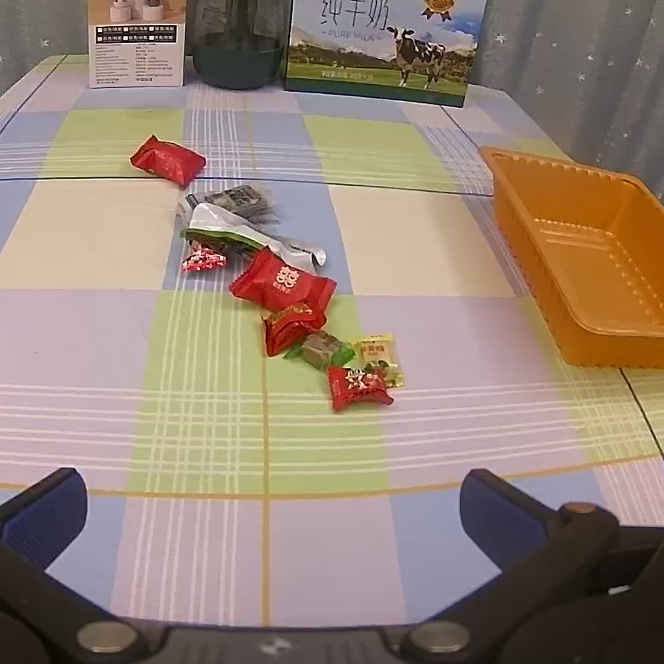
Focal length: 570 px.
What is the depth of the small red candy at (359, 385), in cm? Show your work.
Physical size ~ 3.5 cm
Edge pixels: (330, 389), (384, 382)
Size in the image = sqrt((384 - 330)**2 + (389 - 382)**2) = 54 px
Depth = focal length * physical size / size in the image = 570 * 3.5 / 54 = 36.9 cm
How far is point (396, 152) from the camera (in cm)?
63.7
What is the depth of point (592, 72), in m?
0.92
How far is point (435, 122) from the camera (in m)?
0.72
